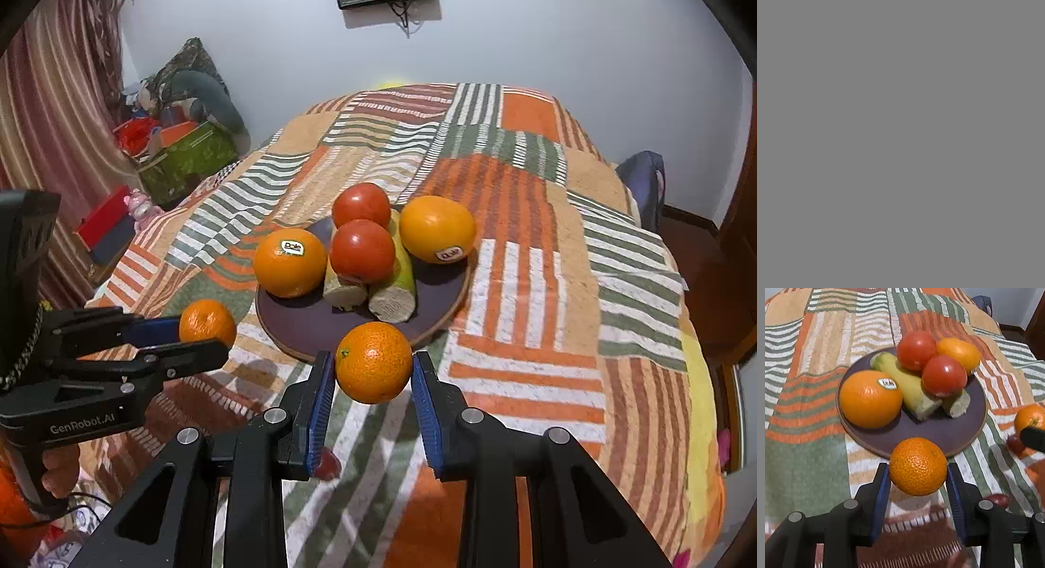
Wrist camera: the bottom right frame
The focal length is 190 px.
(1) The small mandarin @ (x=918, y=467) or the dark plate @ (x=950, y=434): which one is nearer the camera? Answer in a sentence.
Solution: Of the two, the small mandarin @ (x=918, y=467) and the dark plate @ (x=950, y=434), the one nearest the camera is the small mandarin.
(2) Is the small mandarin @ (x=918, y=467)'s width under 0.65 inches? (yes/no)
Solution: no
(3) Estimate the true distance between the small mandarin @ (x=918, y=467) and the dark plate @ (x=950, y=434). I need it in inches. No need to be exact. Answer in a sentence.
Solution: The direct distance between the small mandarin @ (x=918, y=467) and the dark plate @ (x=950, y=434) works out to 5 inches.
